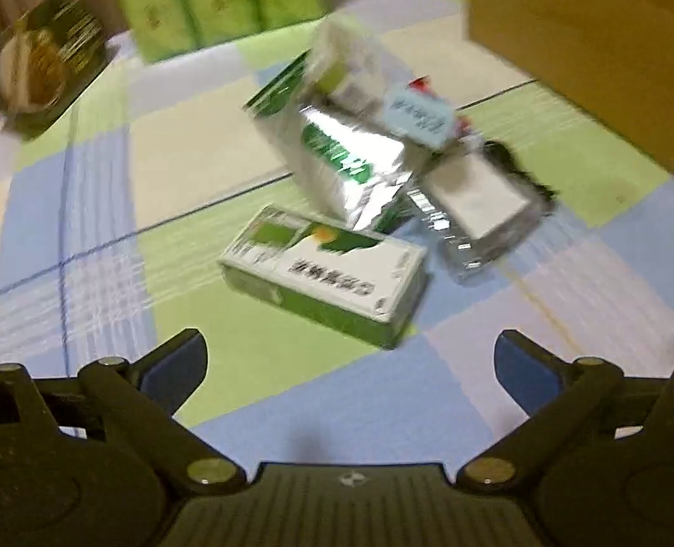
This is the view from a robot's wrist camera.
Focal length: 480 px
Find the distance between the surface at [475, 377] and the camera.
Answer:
approx. 249 mm
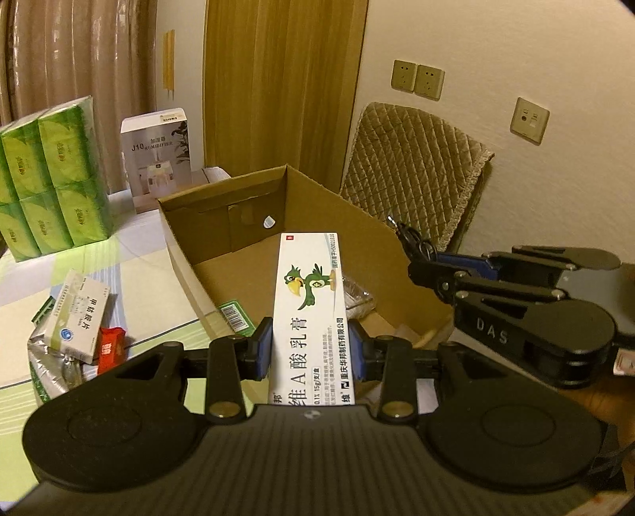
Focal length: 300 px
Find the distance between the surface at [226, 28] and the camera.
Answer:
approx. 521 mm
